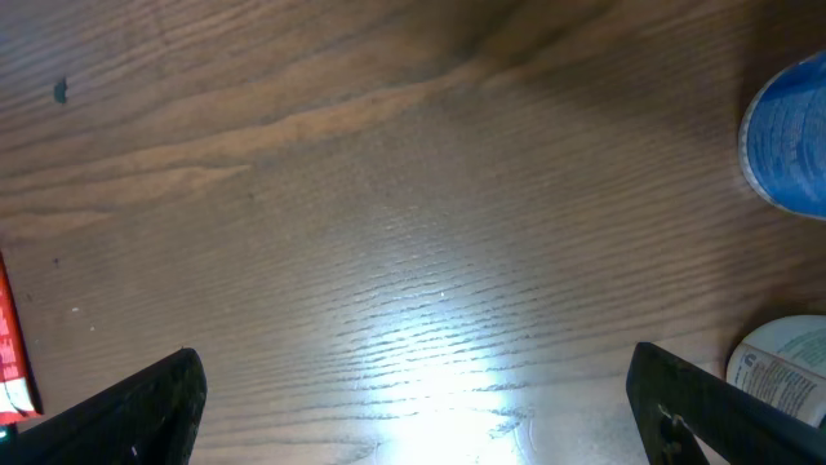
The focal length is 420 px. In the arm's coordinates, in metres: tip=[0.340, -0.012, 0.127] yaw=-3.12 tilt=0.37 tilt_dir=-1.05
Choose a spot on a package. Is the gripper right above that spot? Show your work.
Package: pixel (776, 370)
Going straight down, the gripper lands at: (456, 270)
Gap right in the image ≈ 0.137 m
Gap up in the image ≈ -0.030 m
Image right, in the arm's axes = (cos(yaw), sin(yaw)) = (cos(-3.12), sin(-3.12)) = (-1.000, -0.022)
Image up, in the arm's axes = (-sin(yaw), cos(yaw)) = (0.022, -1.000)
Move = gap right × image right + gap up × image up = 0.137 × (-1.000, -0.022) + (-0.030) × (0.022, -1.000) = (-0.138, 0.027) m
Goal = tip + move = (0.340, -0.012) + (-0.138, 0.027) = (0.202, 0.015) m
Distance to move = √((-0.138)² + 0.027²) = 0.141 m
Lined up (within 0.02 m)? 0.141 ≥ 0.02, so no
